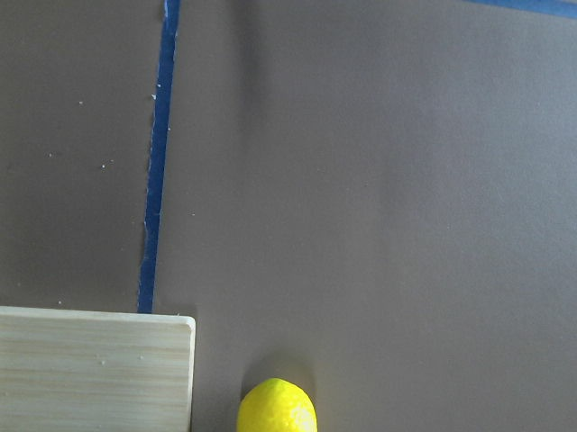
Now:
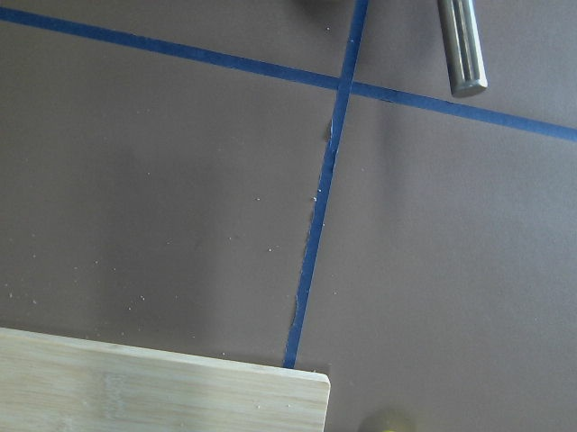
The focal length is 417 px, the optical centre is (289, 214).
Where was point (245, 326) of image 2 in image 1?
[84, 265]
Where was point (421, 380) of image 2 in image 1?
[313, 314]
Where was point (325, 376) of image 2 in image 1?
[190, 319]
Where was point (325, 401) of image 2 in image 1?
[187, 348]
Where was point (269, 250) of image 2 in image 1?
[103, 167]
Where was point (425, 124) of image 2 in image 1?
out of view
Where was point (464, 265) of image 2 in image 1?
[353, 167]
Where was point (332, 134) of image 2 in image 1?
[167, 12]
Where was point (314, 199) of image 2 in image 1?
[153, 97]
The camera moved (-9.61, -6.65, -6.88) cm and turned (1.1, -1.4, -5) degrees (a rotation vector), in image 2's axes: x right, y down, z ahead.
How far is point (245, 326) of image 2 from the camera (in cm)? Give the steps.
Match in image 1: (84, 265)
Lens distortion: small
With the camera's turn undone = (84, 265) rotated by (-1.1, 1.4, 5) degrees = (92, 255)
Disparity in x = 92 − 245 = -153 px
Pixels from centre = 92 − 289 = -197 px
Depth = (focal length × move right − pixels from centre × move ahead) ÷ disparity = (417 × (-9.61) − (-197) × (-6.88)) ÷ (-153) = (-4007.37 − 1355.36) ÷ (-153) = -5362.73 ÷ (-153) = 35.1 cm
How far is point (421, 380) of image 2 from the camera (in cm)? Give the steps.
Match in image 1: (313, 314)
Lens distortion: small
With the camera's turn undone = (313, 314) rotated by (-1.1, 1.4, 5) degrees = (314, 325)
Disparity in x = 314 − 421 = -107 px
Pixels from centre = 314 − 289 = 25 px
Depth = (focal length × move right − pixels from centre × move ahead) ÷ disparity = (417 × (-9.61) − 25 × (-6.88)) ÷ (-107) = (-4007.37 − (-172)) ÷ (-107) = -3835.37 ÷ (-107) = 35.8 cm
